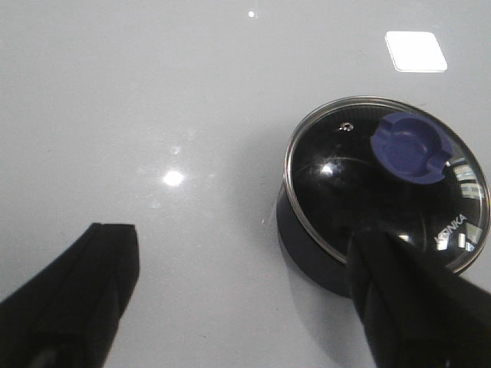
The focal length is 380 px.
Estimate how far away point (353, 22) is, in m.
0.551
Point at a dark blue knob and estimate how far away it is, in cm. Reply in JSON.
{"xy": [410, 145], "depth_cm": 28.5}
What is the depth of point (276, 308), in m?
0.344
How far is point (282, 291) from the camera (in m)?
0.352
